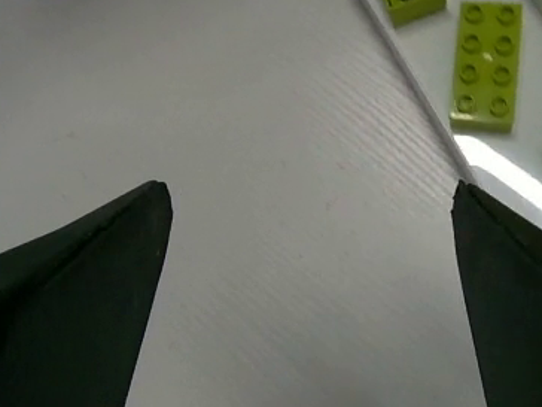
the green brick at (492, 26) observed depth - 12 inches
